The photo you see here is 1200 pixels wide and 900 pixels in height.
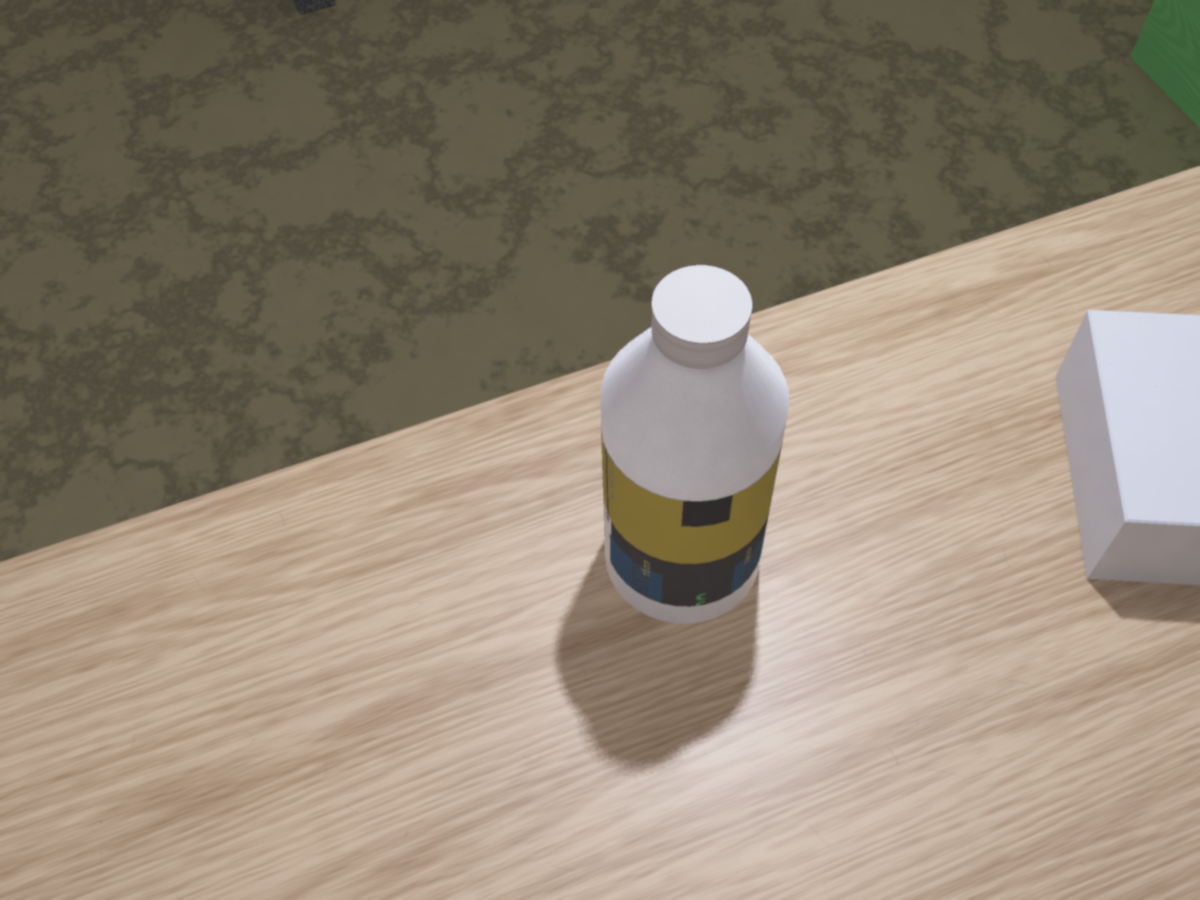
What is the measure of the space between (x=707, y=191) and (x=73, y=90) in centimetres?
98.6

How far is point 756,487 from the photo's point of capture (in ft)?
1.37

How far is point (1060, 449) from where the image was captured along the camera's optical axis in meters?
0.53

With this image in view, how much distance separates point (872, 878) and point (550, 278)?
4.300ft

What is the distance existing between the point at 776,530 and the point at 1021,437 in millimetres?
117

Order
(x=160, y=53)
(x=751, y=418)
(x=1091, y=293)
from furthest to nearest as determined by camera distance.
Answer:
(x=160, y=53) → (x=1091, y=293) → (x=751, y=418)

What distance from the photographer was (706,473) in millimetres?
396

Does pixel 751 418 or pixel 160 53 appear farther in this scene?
pixel 160 53

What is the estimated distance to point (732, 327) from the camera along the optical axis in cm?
36.8

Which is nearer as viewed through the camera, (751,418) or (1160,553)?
(751,418)

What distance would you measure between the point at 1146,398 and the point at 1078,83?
156.7 centimetres

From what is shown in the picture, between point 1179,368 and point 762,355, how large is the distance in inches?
7.87

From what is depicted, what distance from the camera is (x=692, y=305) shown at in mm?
373

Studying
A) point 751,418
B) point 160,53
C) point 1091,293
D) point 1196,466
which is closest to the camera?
point 751,418

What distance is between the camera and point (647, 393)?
0.39 m

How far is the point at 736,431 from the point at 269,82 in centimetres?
170.2

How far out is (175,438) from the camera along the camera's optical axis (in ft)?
5.07

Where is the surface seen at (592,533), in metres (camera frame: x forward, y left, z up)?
(0.511, 0.003, -0.034)

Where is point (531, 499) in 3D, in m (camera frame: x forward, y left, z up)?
(0.520, 0.029, -0.021)

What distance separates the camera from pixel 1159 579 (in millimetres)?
491

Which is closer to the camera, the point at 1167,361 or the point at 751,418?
the point at 751,418

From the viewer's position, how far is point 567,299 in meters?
1.66

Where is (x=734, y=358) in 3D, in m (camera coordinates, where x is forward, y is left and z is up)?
(0.378, -0.041, 0.028)
